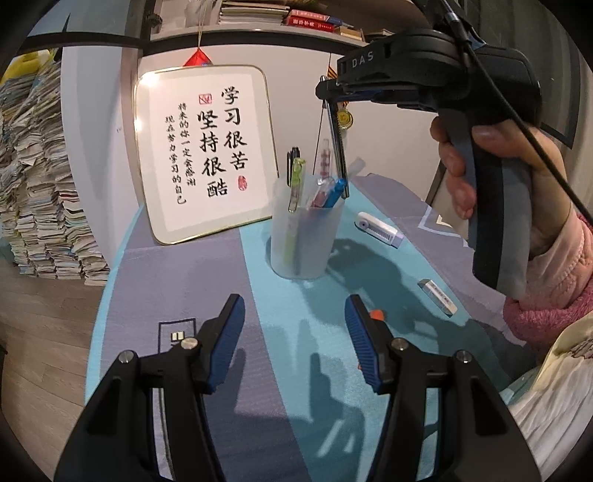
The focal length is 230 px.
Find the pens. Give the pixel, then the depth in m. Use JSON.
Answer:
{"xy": [333, 194], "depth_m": 0.176}

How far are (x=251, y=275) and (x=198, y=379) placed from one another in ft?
0.615

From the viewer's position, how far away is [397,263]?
11.43 inches

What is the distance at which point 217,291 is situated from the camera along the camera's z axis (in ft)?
0.733

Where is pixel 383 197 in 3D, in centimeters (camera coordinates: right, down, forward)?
(17.8, -9.3, 44.4)

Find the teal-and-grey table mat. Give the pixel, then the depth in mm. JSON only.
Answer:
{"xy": [208, 282], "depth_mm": 231}

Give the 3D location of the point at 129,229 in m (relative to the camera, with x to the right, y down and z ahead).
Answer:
(-0.253, -0.019, 0.274)

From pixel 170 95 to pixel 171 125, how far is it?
4.5cm

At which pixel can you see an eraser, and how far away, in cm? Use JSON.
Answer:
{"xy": [437, 294], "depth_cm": 23.7}

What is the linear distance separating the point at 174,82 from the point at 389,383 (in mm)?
357

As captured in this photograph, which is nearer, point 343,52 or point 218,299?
point 218,299

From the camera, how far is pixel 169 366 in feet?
0.201

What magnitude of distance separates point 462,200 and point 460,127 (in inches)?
1.68

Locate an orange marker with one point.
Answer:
(377, 314)

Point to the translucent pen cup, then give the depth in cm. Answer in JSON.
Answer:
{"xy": [304, 237], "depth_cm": 21.2}

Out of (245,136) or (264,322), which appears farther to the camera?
(245,136)

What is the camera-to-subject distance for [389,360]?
71mm

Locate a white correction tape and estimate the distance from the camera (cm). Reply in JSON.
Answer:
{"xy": [377, 230], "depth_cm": 32.2}

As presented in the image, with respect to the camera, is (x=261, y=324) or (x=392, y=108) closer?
(x=261, y=324)

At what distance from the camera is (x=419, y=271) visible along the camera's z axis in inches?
11.10

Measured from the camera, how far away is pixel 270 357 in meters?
0.176

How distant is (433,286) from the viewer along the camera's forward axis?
24.7cm

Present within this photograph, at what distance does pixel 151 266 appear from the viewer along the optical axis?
232mm
